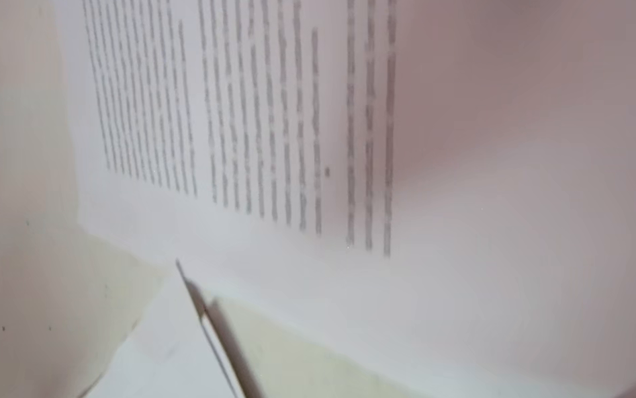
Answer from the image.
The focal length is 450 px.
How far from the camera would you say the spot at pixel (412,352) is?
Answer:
around 124mm
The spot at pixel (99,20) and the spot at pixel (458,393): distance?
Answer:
around 201mm
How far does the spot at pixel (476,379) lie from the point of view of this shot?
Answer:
around 111mm
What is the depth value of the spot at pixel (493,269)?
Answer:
around 102mm
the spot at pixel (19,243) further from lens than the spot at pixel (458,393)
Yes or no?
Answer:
yes
